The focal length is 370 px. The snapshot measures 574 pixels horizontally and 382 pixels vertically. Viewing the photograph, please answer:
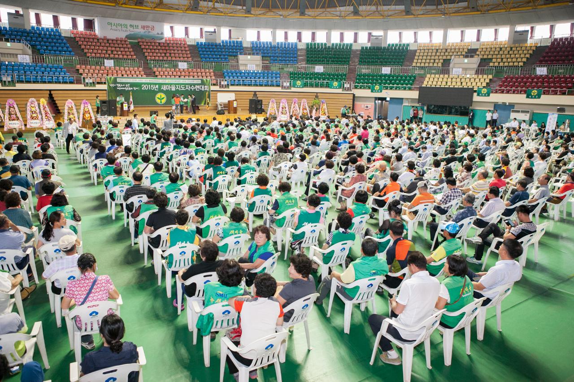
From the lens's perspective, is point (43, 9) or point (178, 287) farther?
point (43, 9)

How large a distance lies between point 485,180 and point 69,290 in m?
8.07

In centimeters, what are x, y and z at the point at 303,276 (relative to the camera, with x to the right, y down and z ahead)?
(18, 94, 405)

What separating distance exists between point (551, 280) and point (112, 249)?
7.71 m

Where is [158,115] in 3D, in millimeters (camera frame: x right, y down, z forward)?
(-8352, -4944, 24266)

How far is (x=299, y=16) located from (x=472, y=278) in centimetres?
3313

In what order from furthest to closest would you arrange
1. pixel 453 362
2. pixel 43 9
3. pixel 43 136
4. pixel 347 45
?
pixel 347 45 → pixel 43 9 → pixel 43 136 → pixel 453 362

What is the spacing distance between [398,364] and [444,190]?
5.85 metres

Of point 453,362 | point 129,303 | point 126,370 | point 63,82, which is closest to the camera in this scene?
point 126,370

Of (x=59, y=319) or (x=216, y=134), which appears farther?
(x=216, y=134)

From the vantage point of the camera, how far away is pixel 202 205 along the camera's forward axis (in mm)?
6156

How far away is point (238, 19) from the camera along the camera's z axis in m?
33.6

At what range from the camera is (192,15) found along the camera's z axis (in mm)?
32312

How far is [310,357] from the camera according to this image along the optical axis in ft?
14.2

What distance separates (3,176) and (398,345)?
843 cm

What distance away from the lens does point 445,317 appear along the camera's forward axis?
419 centimetres

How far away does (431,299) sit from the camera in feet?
12.5

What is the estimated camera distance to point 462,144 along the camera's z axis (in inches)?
576

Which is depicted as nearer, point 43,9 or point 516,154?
point 516,154

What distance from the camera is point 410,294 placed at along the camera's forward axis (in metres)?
3.80

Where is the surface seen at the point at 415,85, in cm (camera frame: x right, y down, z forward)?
(1005, -828, 2909)

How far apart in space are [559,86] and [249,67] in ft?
71.2

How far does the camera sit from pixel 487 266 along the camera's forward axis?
6.68 m
